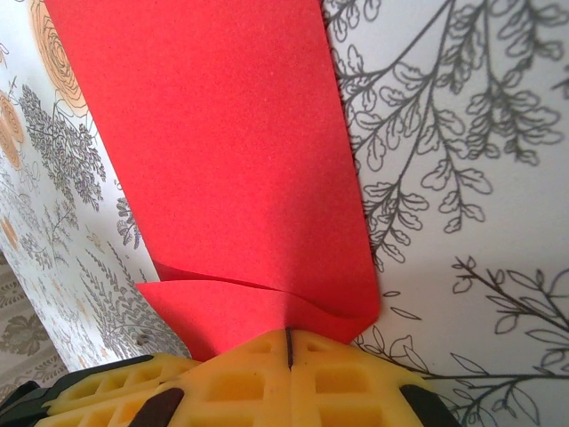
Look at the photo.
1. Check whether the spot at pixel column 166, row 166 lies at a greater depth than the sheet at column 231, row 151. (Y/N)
Y
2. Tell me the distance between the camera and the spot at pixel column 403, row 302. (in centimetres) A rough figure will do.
7 cm
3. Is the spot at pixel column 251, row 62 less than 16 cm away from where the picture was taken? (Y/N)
Y
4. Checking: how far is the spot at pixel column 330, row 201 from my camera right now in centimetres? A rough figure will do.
7 cm
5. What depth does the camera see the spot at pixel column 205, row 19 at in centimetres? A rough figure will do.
7 cm
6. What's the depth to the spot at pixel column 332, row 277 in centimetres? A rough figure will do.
7 cm
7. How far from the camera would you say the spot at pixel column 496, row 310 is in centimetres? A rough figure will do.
5 cm
